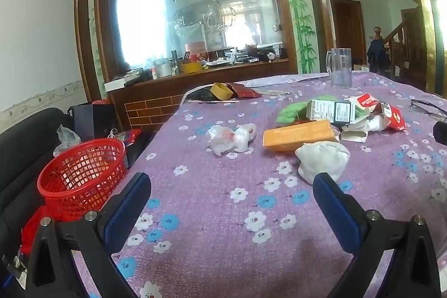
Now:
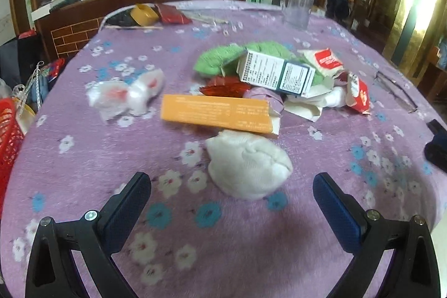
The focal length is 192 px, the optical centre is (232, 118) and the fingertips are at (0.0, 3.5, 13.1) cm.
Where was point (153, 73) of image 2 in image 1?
[248, 125]
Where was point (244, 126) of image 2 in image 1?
[317, 137]
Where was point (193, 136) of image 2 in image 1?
[284, 159]
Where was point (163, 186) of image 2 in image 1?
[267, 186]
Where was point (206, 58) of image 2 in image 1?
[284, 112]
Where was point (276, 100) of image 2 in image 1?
[335, 128]
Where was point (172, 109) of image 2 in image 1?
[271, 138]
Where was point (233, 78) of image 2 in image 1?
[305, 120]
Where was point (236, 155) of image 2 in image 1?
[316, 150]
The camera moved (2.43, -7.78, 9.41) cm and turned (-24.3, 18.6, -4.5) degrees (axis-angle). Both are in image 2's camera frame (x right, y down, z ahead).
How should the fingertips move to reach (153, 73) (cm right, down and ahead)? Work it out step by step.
In image 1: (248, 125)
Lens distortion: too large to triangulate
Estimated depth ≈ 22.4 cm
Right of the camera ≈ -10.0 cm
Down from the camera ≈ -5.7 cm
From the fingertips = (right, down, depth) − fingertips = (-10.0, -5.7, 22.4) − (0.0, 3.5, 13.1) = (-10.0, -9.2, 9.3) cm
Between the fingers? no
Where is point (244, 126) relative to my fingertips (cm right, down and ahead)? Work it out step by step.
In image 1: (317, 137)
Lens distortion: small
Without the rotation = (317, 137) rotated by (24.3, -18.6, 4.5) degrees = (253, 59)
Shift in y = 59 − 126 = -67 px
Pixels from centre = 59 − 118 = -59 px
Depth = (focal length × move down − pixels from centre × move ahead) ÷ shift = (192 × (-7.78) − (-59) × 9.41) ÷ (-67) = (-1493.76 − (-555.19)) ÷ (-67) = -938.57 ÷ (-67) = 14.0 cm
Right of the camera = (x − centre x) × depth ÷ focal length = (244 − 232) × 14.0 ÷ 192 = 0.9 cm
Down from the camera = (y − centre y) × depth ÷ focal length = (126 − 118) × 14.0 ÷ 192 = 0.6 cm
From the fingertips = (right, down, depth) − fingertips = (0.9, 0.6, 14.0) − (0.0, 3.5, 13.1) = (0.9, -2.9, 0.9) cm
Between the fingers? no
